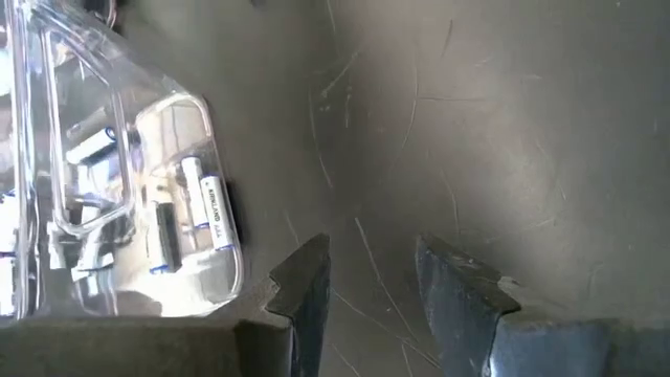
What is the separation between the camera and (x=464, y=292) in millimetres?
71

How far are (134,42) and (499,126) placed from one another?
0.278m

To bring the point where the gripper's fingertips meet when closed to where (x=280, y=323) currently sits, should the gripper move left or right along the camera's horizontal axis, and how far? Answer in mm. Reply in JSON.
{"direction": "left", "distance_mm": 20}

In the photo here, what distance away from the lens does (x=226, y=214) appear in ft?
0.642

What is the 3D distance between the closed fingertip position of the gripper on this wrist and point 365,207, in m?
0.065

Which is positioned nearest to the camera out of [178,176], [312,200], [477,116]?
[477,116]

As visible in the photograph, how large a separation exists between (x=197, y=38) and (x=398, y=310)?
0.746 ft

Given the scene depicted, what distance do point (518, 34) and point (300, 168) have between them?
12.7cm

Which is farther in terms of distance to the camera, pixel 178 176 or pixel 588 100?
pixel 178 176

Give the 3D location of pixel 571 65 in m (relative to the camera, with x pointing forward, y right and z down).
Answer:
(0.149, 0.104, -0.055)

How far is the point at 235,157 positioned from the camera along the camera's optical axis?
212 millimetres

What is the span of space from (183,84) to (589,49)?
0.240 m

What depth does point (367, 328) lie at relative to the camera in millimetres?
163

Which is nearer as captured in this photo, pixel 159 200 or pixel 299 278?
pixel 299 278

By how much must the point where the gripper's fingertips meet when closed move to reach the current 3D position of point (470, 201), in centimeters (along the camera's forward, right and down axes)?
(4.6, 5.1, -1.3)

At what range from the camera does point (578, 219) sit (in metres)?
0.138

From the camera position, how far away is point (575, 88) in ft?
0.482

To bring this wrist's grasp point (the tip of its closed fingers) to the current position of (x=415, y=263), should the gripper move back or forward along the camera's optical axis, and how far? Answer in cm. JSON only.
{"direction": "forward", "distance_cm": 5.1}

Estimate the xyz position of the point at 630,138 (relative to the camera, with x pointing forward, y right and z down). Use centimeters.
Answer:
(13.6, 11.9, -2.1)

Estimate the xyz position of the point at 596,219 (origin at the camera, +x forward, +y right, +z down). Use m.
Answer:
(0.136, 0.105, 0.012)

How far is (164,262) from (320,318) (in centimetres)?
15.7

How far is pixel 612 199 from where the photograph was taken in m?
0.135

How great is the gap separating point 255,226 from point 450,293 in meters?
0.139

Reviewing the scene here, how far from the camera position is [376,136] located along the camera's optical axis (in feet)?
0.585

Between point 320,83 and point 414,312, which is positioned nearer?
point 414,312

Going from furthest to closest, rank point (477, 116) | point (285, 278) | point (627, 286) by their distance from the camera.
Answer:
point (477, 116), point (627, 286), point (285, 278)

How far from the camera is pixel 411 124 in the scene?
17.2 centimetres
